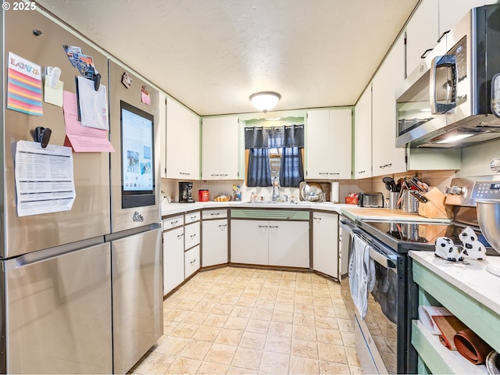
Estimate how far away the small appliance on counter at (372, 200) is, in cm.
265.0
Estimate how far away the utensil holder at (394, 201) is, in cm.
225.3
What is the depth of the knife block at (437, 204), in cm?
158.6
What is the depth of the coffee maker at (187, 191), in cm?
324.6
